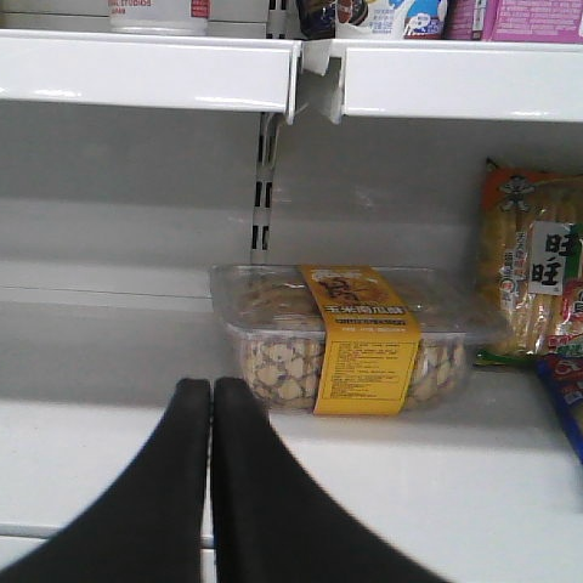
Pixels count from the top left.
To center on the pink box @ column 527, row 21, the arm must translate right.
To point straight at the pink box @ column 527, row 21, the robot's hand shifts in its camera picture up.
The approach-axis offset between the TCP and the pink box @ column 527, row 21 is 249 mm.
